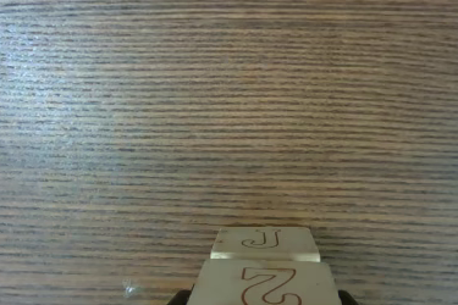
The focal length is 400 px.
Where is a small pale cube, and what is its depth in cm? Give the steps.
Position in the image: (280, 288)
Edges: (195, 286), (337, 289)
Apparent size = √((337 − 195)² + (289 − 286)²) = 142 px
Physical size ≈ 3.1 cm
Distance = focal length × physical size ÷ apparent size = 400 × 3.1 ÷ 142 = 8.7 cm
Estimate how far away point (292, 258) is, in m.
0.103
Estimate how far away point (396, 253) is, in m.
0.139
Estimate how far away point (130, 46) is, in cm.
13.1
